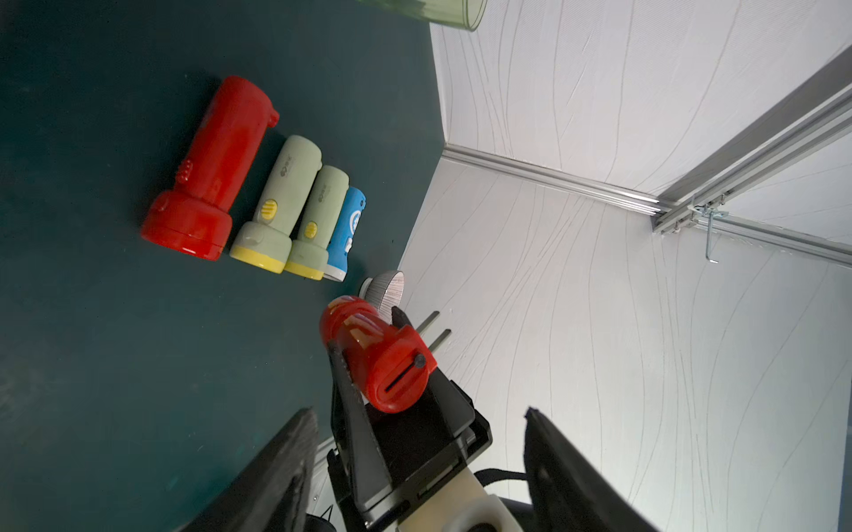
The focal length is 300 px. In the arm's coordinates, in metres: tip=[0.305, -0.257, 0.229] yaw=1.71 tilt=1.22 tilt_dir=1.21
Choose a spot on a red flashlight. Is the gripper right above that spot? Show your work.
Red flashlight: at (187, 222)
Where the gripper would land: (10, 221)
Error right in the image ≈ 0.048 m
Error up in the image ≈ -0.033 m
Image right, in the arm's axes = (cos(yaw), sin(yaw)) = (cos(1.71), sin(1.71)) = (-0.139, 0.990)
Image up, in the arm's axes = (-sin(yaw), cos(yaw)) = (-0.990, -0.139)
Move = error right * image right + error up * image up = 0.048 * (-0.139, 0.990) + (-0.033) * (-0.990, -0.139) = (0.026, 0.052) m
New position = tip + move = (0.305, -0.257) + (0.026, 0.052) = (0.331, -0.205) m
Length of the move = sqrt(0.026^2 + 0.052^2) = 0.058 m
Lined up (within 0.02 m)? 0.058 >= 0.02, so no
